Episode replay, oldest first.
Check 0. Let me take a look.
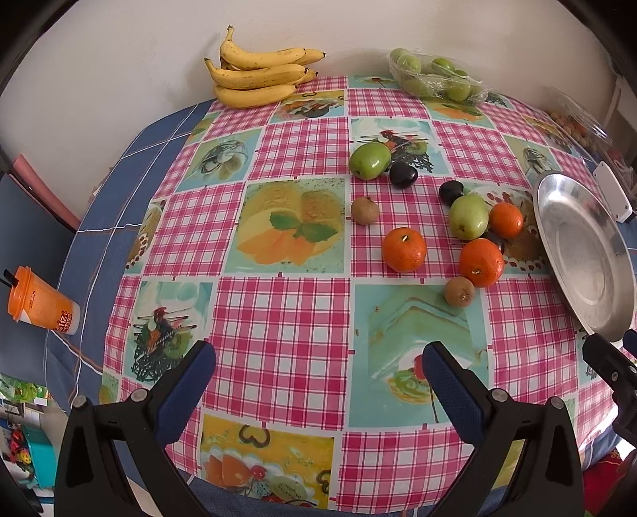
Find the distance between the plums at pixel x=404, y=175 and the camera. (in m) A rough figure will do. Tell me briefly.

Approximately 0.22 m.

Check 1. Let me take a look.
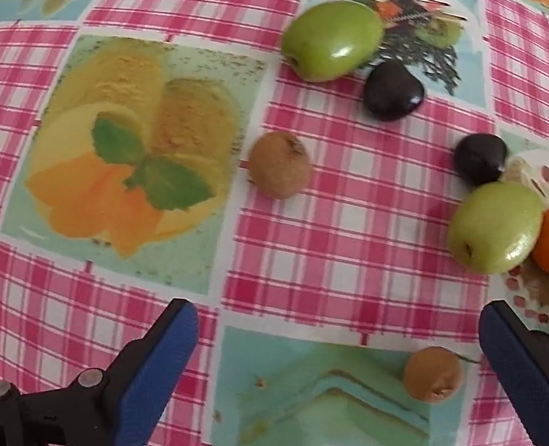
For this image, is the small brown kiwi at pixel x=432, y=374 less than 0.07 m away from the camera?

no

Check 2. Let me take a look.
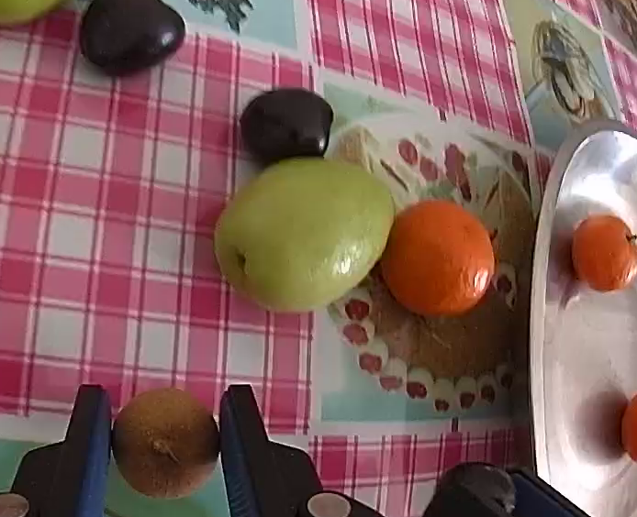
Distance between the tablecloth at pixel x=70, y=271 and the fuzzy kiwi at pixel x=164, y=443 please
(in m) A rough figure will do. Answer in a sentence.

I get 0.05 m.

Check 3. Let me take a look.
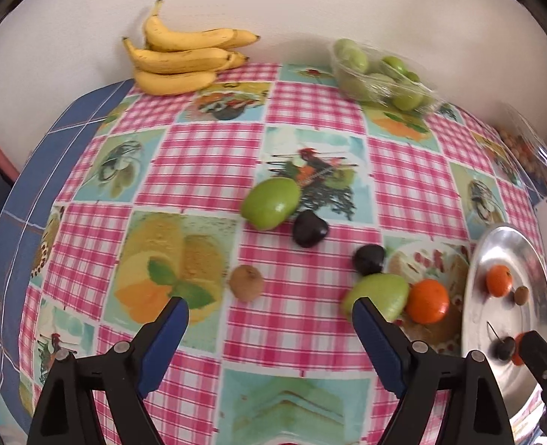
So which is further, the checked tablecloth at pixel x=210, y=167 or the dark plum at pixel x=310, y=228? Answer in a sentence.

It would be the checked tablecloth.

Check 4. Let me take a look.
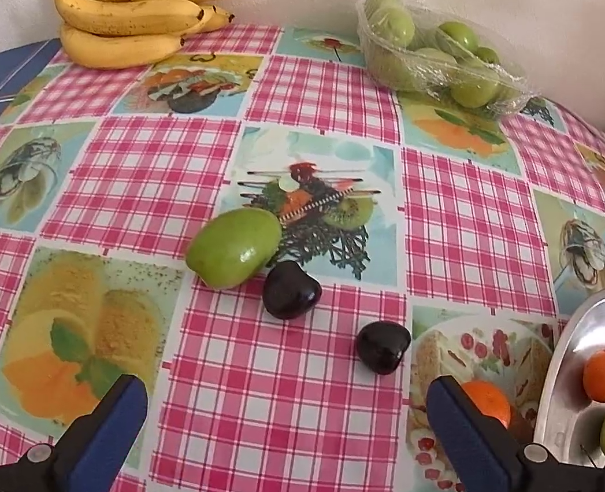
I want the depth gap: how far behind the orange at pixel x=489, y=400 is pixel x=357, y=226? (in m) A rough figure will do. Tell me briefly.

0.08 m.

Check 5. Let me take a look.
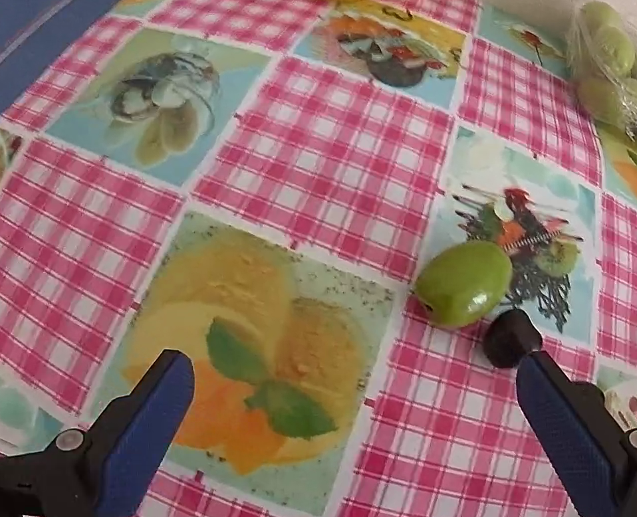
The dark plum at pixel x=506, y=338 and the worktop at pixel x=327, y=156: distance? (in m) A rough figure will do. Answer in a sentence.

I get 0.14 m.

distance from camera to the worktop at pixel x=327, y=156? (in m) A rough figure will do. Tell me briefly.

Looks like 0.23 m.

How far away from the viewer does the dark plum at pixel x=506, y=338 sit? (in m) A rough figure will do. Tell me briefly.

About 0.18 m from the camera.

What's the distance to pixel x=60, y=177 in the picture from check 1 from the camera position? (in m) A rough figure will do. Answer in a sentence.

That's 0.15 m.

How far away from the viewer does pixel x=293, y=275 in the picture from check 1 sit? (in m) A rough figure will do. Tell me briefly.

Somewhere near 0.15 m.

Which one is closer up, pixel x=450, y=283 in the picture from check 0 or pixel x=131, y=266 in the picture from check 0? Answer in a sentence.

Pixel x=450, y=283 in the picture from check 0 is closer.

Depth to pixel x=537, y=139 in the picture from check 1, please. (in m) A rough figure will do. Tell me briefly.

0.17 m, roughly.

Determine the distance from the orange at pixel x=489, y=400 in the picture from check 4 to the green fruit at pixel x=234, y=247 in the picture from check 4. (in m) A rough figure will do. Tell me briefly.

Just about 0.15 m.

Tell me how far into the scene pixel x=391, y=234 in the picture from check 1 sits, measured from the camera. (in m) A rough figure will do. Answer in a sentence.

I'd estimate 0.15 m.

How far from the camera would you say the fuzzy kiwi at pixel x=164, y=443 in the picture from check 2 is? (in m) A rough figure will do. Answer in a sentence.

Its depth is about 0.11 m.

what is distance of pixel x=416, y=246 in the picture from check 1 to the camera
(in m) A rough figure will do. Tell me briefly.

0.15 m or so.

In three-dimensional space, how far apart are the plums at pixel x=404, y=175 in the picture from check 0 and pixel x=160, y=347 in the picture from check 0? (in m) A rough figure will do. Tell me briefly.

Around 0.30 m.

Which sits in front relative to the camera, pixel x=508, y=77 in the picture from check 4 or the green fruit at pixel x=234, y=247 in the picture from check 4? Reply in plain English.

Should be the green fruit at pixel x=234, y=247 in the picture from check 4.

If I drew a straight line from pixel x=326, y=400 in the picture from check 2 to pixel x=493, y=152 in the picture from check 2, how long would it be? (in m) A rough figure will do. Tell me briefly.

Estimated: 0.14 m.

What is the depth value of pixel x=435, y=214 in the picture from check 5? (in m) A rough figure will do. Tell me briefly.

Depth: 0.22 m.

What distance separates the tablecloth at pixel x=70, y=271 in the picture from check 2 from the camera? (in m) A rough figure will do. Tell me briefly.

About 0.14 m.

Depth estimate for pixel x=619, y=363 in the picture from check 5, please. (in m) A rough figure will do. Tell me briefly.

Approximately 0.20 m.

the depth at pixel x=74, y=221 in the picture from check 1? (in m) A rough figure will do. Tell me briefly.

Estimated at 0.15 m.

